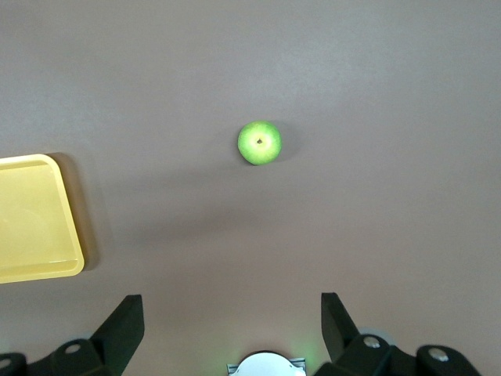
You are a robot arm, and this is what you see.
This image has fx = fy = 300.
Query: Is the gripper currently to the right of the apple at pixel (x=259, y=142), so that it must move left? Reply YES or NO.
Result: NO
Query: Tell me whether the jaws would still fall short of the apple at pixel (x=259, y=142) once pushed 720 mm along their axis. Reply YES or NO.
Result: NO
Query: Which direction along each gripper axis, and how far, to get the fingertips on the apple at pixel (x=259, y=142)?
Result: right 27 mm, up 97 mm, forward 378 mm
